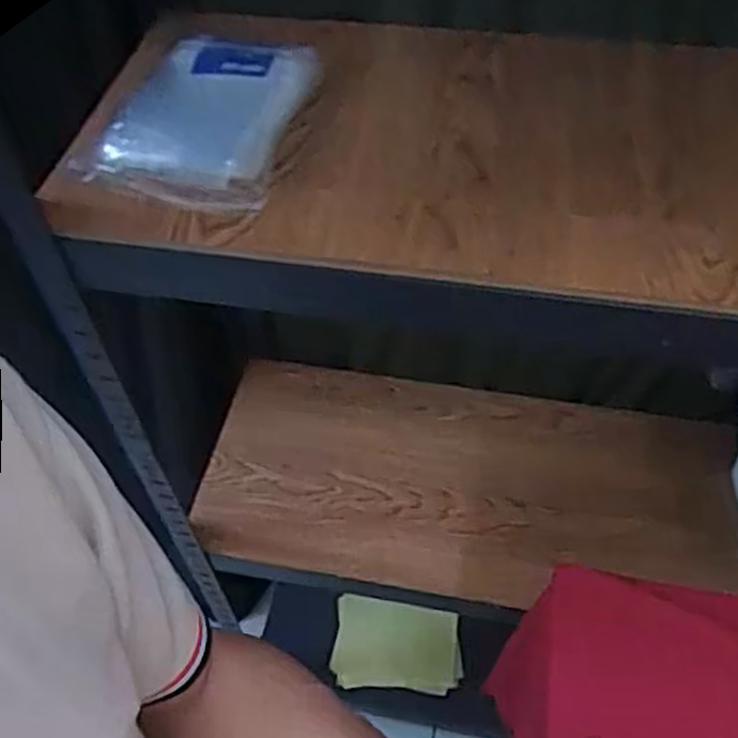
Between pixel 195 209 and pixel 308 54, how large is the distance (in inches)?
8.05

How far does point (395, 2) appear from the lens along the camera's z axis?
0.647 meters

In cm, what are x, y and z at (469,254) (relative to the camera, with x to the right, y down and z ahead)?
(6.5, -7.5, 51.6)

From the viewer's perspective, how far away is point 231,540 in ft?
3.192

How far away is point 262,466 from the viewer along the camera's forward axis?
103.3 cm

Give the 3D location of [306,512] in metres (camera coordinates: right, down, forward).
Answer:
(-0.078, 0.180, 0.990)

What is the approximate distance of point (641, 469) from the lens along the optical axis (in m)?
1.008

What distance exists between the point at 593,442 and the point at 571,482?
0.073 m

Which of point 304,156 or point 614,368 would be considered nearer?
point 304,156

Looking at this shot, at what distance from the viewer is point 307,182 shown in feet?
1.888

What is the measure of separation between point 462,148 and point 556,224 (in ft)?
0.433

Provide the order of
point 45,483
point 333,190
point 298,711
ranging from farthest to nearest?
point 333,190 → point 298,711 → point 45,483

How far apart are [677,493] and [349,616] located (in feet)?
2.310

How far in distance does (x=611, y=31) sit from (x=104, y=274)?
43.7 cm

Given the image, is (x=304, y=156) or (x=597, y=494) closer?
(x=304, y=156)

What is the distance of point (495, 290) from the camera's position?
19.99 inches

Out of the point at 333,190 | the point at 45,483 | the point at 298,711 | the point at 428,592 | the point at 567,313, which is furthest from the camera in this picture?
the point at 428,592

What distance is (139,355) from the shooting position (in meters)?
0.942

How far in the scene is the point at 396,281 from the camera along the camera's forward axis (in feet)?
1.731

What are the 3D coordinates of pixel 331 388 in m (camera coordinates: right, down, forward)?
(-0.054, 0.028, 1.126)

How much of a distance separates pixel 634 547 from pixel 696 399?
20.9 centimetres

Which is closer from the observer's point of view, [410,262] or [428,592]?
[410,262]

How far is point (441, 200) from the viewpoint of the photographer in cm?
55.3
